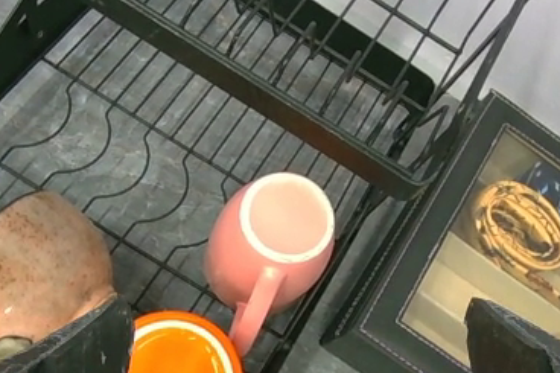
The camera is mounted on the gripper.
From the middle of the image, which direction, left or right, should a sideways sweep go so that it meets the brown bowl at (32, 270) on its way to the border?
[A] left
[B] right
A
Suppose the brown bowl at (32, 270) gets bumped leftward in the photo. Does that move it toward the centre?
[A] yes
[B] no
B
